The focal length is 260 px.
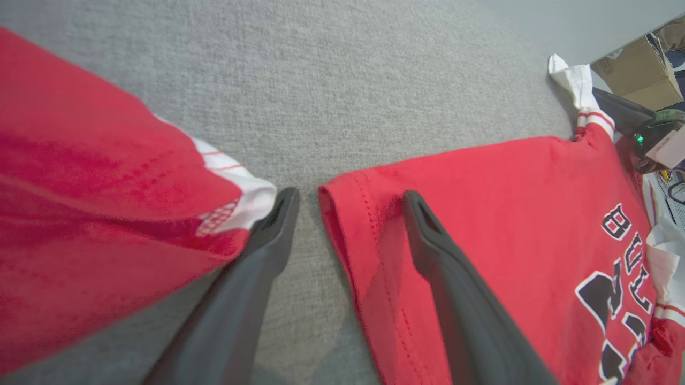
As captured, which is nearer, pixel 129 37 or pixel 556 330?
pixel 129 37

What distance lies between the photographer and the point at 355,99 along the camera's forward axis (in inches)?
4.71

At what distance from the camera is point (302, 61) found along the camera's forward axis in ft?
0.367

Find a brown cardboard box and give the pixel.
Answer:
[637, 75]

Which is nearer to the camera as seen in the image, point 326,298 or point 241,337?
point 241,337

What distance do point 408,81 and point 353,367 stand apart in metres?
0.135

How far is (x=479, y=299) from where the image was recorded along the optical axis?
63 mm

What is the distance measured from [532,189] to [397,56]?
122mm

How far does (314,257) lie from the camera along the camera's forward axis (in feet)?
0.297

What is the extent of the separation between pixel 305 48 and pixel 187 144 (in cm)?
7.2

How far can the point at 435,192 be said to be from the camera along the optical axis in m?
0.127

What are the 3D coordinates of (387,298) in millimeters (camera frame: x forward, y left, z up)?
(99, -18, -43)

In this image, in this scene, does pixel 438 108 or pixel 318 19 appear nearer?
pixel 318 19

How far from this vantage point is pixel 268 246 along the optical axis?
0.075m

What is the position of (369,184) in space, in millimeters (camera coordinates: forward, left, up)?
(106, -12, 0)

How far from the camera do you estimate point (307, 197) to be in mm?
95

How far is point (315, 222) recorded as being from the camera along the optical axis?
94 mm

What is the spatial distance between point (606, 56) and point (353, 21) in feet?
3.760
